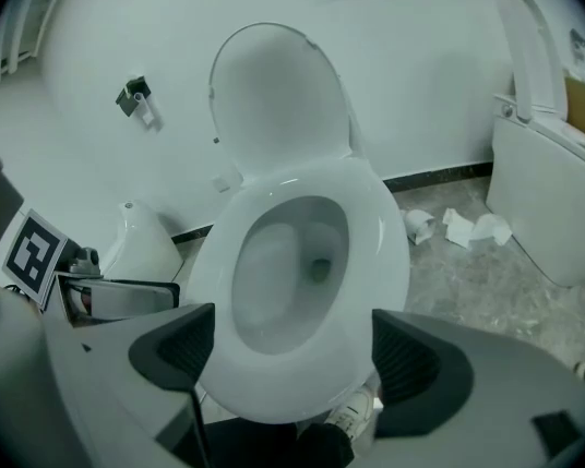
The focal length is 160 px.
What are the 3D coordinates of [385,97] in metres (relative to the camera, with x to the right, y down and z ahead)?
(0.376, -0.548, 0.491)

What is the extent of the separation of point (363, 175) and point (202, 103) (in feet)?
2.623

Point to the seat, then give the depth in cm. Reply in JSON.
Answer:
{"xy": [373, 237], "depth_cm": 18.7}

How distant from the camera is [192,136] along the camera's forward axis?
69.8 cm

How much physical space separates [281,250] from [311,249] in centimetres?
11.9

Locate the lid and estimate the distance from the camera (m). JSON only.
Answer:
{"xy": [274, 96], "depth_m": 0.335}

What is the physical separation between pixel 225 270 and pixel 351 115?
439 millimetres

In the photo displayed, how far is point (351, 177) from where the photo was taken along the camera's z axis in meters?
0.281

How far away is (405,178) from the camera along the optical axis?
0.720 m

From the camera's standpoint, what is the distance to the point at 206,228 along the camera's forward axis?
3.845ft

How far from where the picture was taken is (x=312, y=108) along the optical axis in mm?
337

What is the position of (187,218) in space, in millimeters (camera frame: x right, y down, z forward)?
(-810, -114, 1140)

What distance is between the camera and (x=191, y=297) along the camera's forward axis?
0.705 feet

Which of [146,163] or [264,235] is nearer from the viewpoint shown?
[264,235]

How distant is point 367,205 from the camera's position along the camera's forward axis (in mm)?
227

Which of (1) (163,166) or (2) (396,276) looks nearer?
(2) (396,276)

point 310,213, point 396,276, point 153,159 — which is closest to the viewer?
point 396,276

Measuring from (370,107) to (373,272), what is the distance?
2.336 ft

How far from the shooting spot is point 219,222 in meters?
0.347
